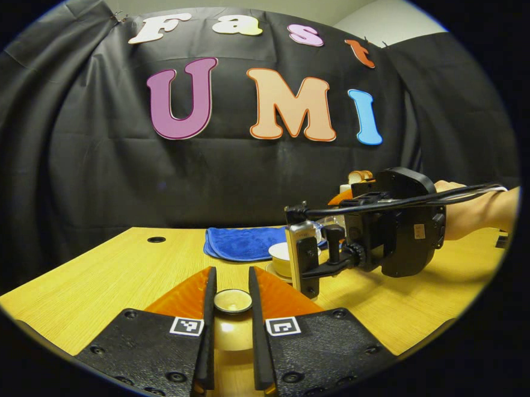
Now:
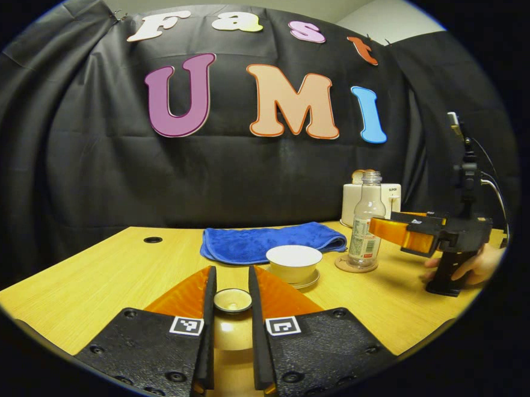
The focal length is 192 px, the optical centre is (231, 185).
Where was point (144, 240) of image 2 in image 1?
[148, 240]
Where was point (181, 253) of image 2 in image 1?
[185, 252]
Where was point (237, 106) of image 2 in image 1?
[237, 109]
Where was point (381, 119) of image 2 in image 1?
[377, 121]
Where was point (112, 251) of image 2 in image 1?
[117, 250]
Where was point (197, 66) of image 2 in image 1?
[198, 70]
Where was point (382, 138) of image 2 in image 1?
[378, 139]
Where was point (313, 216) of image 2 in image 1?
[310, 216]
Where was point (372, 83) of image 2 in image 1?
[369, 86]
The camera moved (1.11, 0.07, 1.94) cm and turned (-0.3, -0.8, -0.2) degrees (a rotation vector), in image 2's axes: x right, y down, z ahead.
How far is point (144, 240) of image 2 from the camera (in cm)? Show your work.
Match in image 1: (148, 240)
Lens distortion: too large to triangulate
Depth ~ 47.7 cm
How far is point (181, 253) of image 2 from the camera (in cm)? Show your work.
Match in image 1: (185, 252)
Lens distortion: too large to triangulate
Depth ~ 40.3 cm
